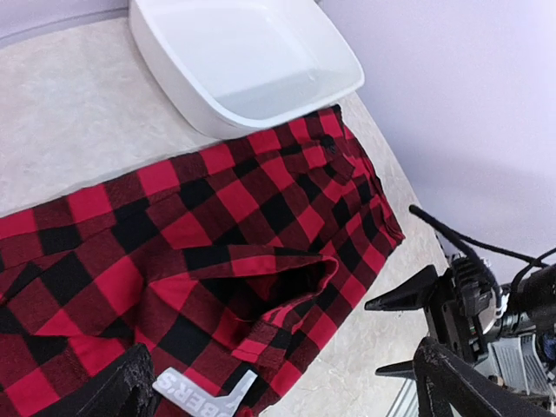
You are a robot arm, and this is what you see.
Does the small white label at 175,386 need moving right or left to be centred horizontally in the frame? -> Right.
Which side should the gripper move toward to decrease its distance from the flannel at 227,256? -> Left.
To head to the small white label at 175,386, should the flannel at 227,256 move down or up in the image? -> Down.
